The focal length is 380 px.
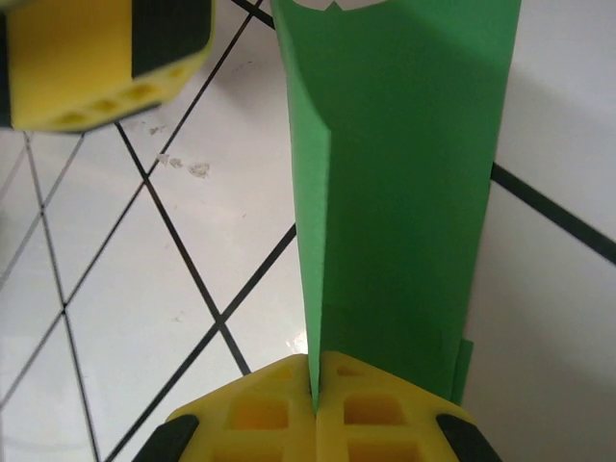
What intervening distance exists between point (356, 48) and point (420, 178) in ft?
0.174

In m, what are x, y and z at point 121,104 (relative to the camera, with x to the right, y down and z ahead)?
(-0.051, -0.036, 0.104)

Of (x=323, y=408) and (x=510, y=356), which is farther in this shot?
(x=510, y=356)

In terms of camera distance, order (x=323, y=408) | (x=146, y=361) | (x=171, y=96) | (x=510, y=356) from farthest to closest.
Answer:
(x=146, y=361) → (x=171, y=96) → (x=510, y=356) → (x=323, y=408)

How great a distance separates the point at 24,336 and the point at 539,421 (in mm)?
302

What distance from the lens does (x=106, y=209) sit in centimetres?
22.4

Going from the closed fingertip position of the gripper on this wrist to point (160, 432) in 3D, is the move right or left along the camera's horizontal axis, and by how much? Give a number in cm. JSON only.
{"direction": "left", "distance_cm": 2.6}

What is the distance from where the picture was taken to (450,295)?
0.098m

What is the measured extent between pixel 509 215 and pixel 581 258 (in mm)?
18

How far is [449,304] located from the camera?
0.320 ft

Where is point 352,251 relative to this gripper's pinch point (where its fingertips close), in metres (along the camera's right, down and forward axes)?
(0.011, -0.030, 0.019)

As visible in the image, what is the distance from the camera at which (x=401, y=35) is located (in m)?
0.119

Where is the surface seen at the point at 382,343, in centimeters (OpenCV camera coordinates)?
(2.1, 3.0, 10.4)

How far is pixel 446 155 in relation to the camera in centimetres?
10.5

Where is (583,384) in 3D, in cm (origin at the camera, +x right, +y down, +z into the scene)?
(5.8, 3.1, 7.9)

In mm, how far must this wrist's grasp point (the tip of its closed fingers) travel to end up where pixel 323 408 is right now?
28

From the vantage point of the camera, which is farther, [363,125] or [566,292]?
[363,125]

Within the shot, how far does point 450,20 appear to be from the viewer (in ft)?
0.364

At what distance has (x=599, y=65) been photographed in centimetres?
8.9

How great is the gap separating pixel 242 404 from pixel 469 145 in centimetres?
8.5

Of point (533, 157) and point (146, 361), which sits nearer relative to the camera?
point (533, 157)

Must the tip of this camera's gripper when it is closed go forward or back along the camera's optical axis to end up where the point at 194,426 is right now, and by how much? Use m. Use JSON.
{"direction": "back", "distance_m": 0.032}

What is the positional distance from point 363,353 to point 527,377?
0.040m

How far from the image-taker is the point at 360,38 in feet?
0.419

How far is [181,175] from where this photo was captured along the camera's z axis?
0.183m

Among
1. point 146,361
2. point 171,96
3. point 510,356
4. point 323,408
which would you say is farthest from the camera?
point 146,361

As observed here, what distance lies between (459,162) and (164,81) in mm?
80
